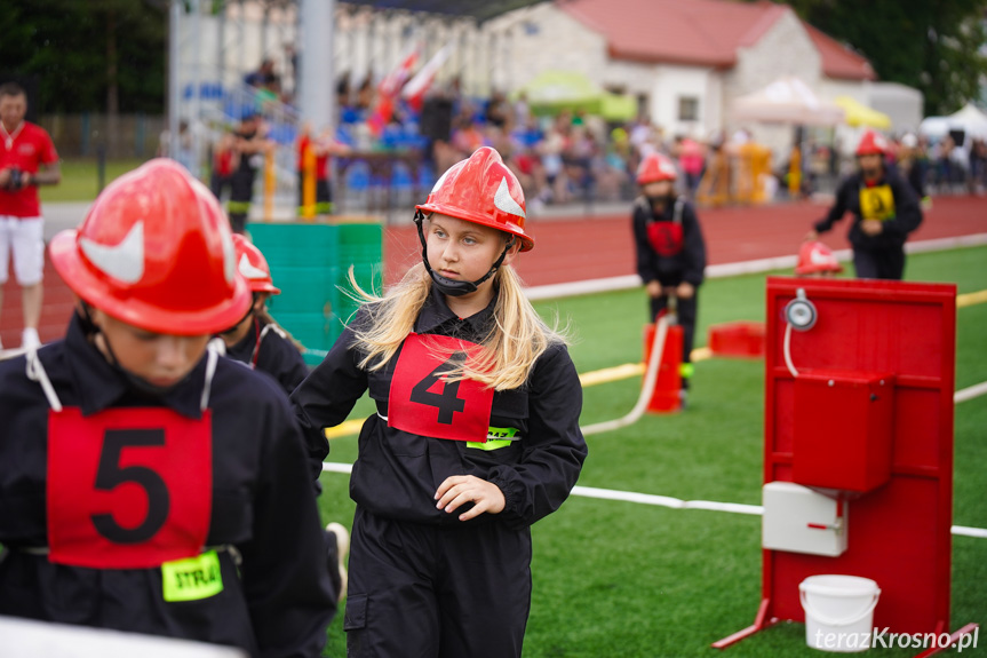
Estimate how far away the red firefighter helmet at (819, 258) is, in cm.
938.3
